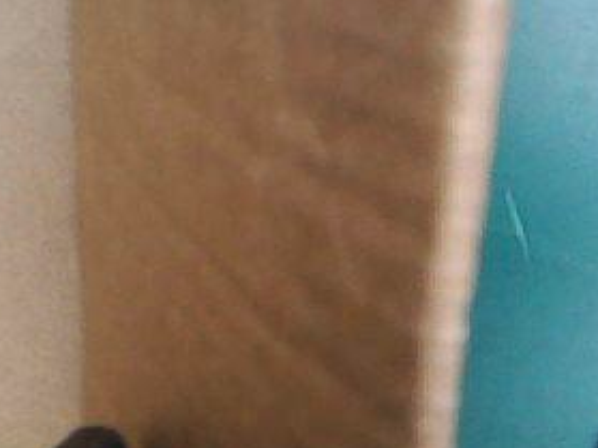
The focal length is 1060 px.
Check: the surface at (506, 414) nearer than 7 centimetres to camera? Reply YES or NO.
Answer: NO
What's the straight distance from the surface at (506, 414) over to the surface at (541, 378) (centimetres)?
Answer: 0.9
Depth to the surface at (56, 82), please. Measure in centimetres.
Answer: 16.6
From where this photo was taken, how far away is the surface at (496, 219) (centimetres)?
Answer: 16.6
